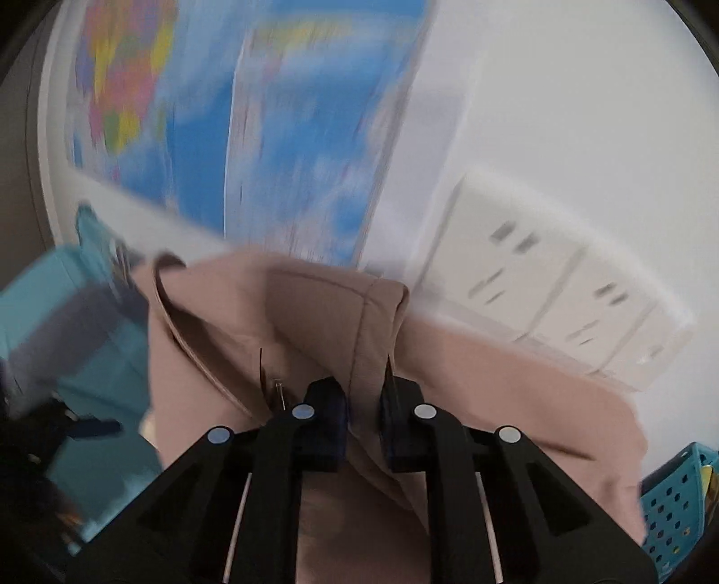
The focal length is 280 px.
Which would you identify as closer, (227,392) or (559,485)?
(559,485)

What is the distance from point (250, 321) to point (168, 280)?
55 mm

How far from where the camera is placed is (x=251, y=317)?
121 millimetres

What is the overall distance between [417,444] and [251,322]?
9.0 centimetres

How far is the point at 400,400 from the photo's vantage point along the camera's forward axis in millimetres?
82

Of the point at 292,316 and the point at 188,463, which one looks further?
the point at 292,316

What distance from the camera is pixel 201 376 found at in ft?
0.390

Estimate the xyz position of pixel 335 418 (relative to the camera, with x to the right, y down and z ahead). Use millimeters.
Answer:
(-7, 35, 76)

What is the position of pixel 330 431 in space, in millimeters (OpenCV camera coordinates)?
(-8, 37, 71)

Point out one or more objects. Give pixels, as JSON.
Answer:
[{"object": "pink garment", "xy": [314, 323]}, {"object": "blue perforated basket", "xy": [674, 499]}]

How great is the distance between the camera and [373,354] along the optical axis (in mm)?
93

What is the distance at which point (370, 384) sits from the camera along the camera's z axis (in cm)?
9.0

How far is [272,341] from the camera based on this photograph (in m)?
0.121

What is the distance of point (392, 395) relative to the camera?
84 mm

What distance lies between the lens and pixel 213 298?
122mm
